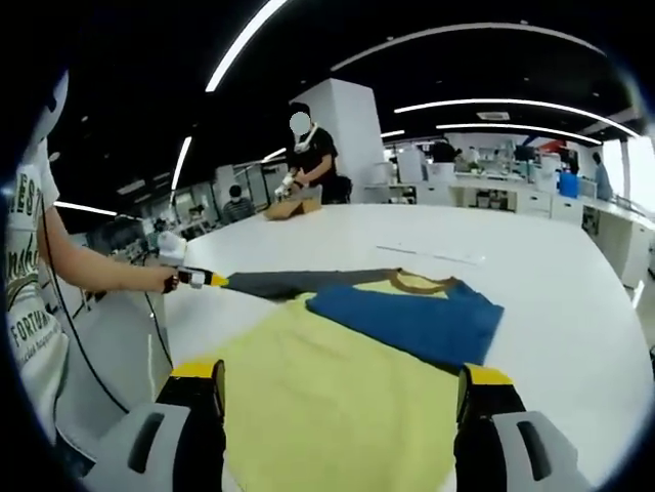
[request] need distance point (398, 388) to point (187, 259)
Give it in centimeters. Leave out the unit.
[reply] 109.1
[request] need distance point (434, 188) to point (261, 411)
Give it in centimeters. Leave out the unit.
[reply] 247.2
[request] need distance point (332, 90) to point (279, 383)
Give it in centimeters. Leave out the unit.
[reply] 332.5
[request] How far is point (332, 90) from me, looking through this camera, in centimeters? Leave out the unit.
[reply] 232.3
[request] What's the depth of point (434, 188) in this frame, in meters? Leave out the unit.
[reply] 2.131
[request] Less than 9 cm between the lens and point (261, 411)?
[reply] no
